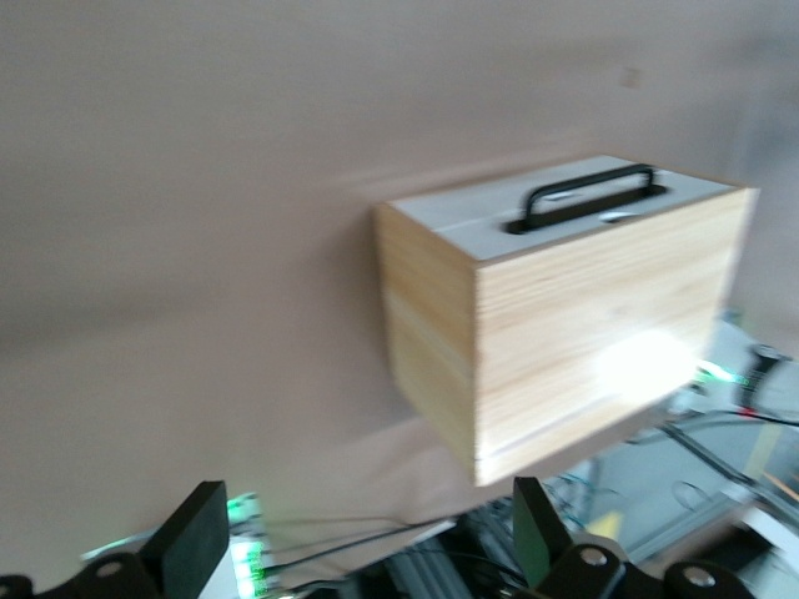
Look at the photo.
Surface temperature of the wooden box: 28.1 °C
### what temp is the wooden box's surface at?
The wooden box's surface is at 28.1 °C.

### how far should the hand go to the side and up or down to be in front of the handle at (583, 197)
right 0.19 m; up 0.14 m

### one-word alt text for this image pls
Box

### How much does the wrist need to advance for the fingertips to be even with the handle at (583, 197)?
~0.34 m

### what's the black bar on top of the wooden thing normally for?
Lifting and carrying it.

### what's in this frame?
A wooden box with a grey top and a black handle sits on a plain surface, with gripper fingers, cables and green lights along the bottom and right edges.

